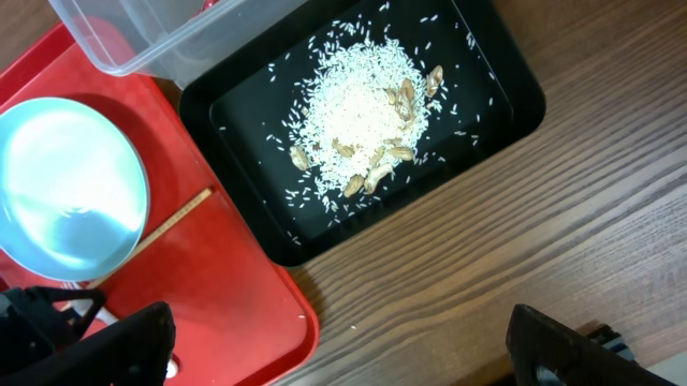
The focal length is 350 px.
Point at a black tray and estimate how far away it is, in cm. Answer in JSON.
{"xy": [232, 100], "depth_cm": 33.6}
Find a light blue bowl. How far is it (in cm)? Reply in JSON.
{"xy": [75, 194], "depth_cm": 35.9}
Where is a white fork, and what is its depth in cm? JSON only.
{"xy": [79, 305], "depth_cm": 35.9}
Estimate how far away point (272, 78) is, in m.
0.330
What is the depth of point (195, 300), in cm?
36.8
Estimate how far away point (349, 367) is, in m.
0.366
